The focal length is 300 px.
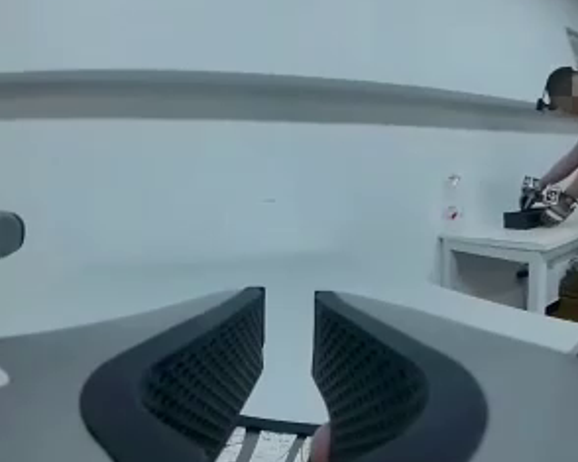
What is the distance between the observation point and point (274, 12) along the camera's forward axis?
0.99 metres

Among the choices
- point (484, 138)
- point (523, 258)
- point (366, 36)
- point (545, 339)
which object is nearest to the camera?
point (545, 339)

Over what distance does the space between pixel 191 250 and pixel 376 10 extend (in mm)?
1334

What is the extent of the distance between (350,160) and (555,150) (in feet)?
5.27

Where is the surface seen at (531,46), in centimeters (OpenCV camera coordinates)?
(160.7, -110.7, 133.9)

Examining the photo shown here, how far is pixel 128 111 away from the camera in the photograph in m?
1.03

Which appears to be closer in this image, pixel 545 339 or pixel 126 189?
pixel 545 339

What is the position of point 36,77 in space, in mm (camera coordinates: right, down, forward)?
(-1006, -532, 857)

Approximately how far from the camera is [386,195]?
4.259 feet

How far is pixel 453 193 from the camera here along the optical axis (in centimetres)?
136.9

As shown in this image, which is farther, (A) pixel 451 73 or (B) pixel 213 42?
(A) pixel 451 73

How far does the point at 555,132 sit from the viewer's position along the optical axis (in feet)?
5.14

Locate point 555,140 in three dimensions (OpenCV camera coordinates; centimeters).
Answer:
(185.6, -51.9, 156.9)

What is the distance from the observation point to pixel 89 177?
1026mm

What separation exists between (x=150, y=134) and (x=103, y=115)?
21.6 centimetres

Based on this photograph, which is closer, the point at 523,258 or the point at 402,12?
the point at 523,258

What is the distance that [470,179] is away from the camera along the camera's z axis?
1.40 metres

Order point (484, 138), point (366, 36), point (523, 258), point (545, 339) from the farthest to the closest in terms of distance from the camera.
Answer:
point (484, 138) → point (366, 36) → point (523, 258) → point (545, 339)

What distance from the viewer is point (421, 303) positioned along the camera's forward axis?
0.61m

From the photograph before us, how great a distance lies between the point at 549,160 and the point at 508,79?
69.1 centimetres

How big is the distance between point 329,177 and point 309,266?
1.350 ft

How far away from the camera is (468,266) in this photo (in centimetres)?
139.2

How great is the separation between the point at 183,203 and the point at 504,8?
7.158ft
